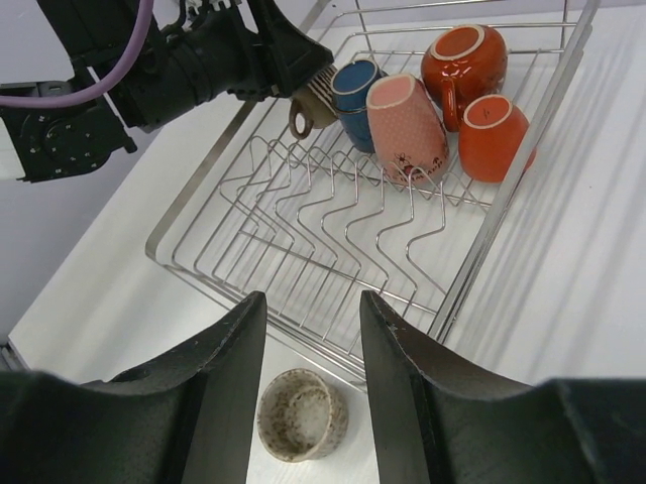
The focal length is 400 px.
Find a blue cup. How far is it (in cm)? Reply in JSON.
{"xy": [353, 81], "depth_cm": 38.8}
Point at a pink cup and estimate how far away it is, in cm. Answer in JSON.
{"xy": [409, 136], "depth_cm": 34.7}
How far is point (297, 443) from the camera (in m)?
0.345
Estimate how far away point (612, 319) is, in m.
0.286
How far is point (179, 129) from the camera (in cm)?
73.0
